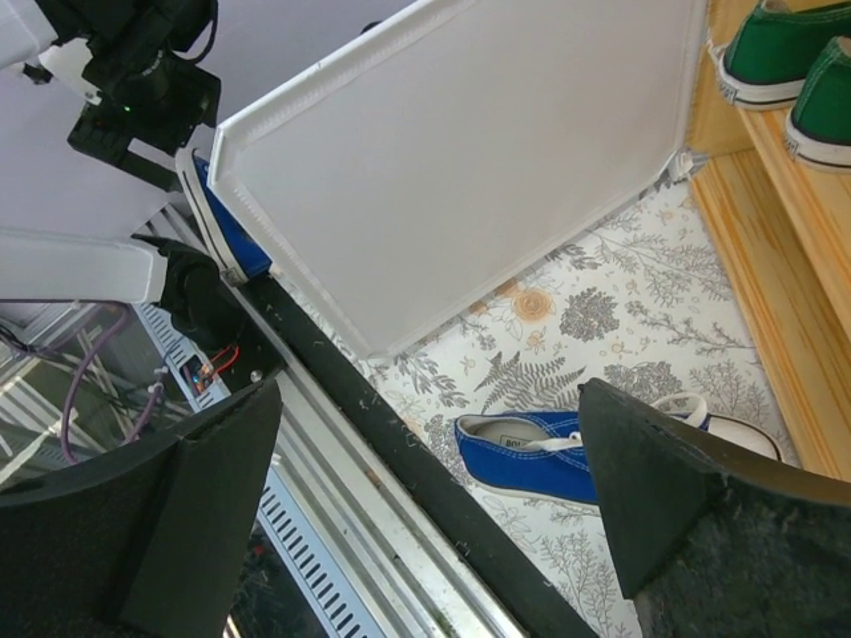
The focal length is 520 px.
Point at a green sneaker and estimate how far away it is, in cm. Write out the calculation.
Position in the image: (819, 118)
Endpoints: (818, 59), (818, 168)
Size in pixels = 168 - 59 = 109 px
True size ≈ 7.1 cm
Distance from the camera = focal length × true size / size in pixels = 520 × 7.1 / 109 = 33.9 cm
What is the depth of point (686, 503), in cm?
8.5
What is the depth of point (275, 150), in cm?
32.1
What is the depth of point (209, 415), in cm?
11.0
